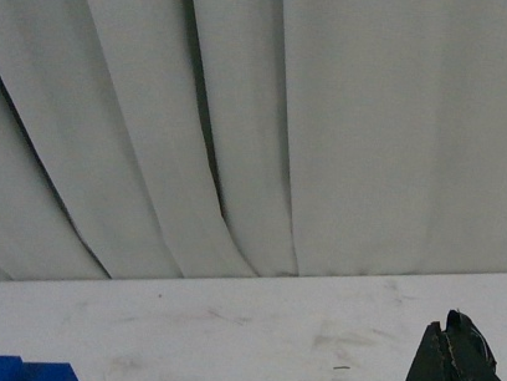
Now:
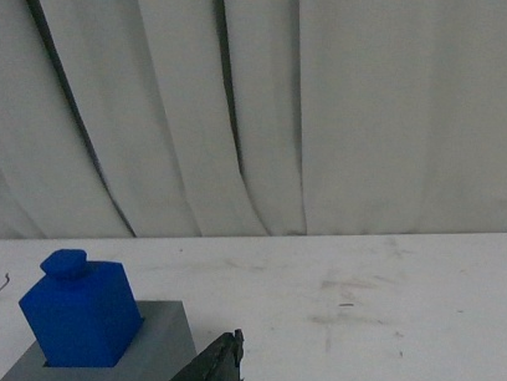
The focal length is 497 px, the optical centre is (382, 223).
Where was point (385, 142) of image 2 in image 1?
[385, 182]
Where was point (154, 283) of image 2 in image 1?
[129, 338]
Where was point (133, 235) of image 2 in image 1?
[108, 277]
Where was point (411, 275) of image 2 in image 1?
[414, 329]
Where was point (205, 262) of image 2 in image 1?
[186, 310]
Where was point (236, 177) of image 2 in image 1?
[218, 220]
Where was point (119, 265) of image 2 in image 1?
[66, 367]
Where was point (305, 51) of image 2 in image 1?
[292, 86]
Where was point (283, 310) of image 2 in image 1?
[271, 374]
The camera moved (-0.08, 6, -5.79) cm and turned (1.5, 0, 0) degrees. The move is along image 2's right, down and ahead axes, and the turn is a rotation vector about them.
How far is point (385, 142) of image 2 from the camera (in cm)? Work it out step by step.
Same point in image 1: (385, 182)
Lens distortion: small
Corrected for the turn = (385, 182) rotated by (-1.5, 0, 0) degrees = (385, 195)
Disparity in y = 195 − 142 = 53 px
Pixels from centre = 195 − 223 = -28 px
Depth = (focal length × move down − pixels from centre × move ahead) ÷ disparity = (497 × 6 − (-28) × (-5.79)) ÷ 53 = (2982 − 162.12) ÷ 53 = 2819.88 ÷ 53 = 53.2 cm
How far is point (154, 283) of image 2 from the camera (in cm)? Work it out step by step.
Same point in image 1: (129, 338)
Lens distortion: small
Corrected for the turn = (129, 338) rotated by (-1.5, 0, 0) degrees = (127, 352)
Disparity in y = 352 − 283 = 69 px
Pixels from centre = 352 − 223 = 129 px
Depth = (focal length × move down − pixels from centre × move ahead) ÷ disparity = (497 × 6 − 129 × (-5.79)) ÷ 69 = (2982 − (-746.91)) ÷ 69 = 3728.91 ÷ 69 = 54.0 cm
